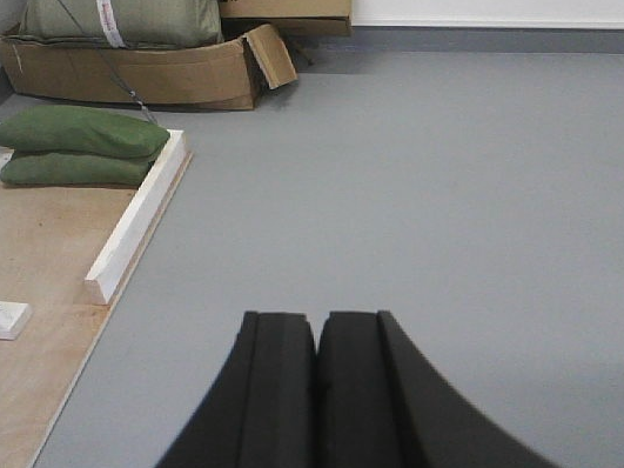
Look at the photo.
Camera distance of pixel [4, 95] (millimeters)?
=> Roughly 2187 mm.
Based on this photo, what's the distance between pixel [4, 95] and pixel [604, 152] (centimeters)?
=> Roughly 212.3 cm.
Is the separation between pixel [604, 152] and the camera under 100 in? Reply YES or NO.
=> YES.
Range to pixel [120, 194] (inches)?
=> Roughly 65.8 in.
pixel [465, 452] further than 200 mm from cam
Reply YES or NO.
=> NO.
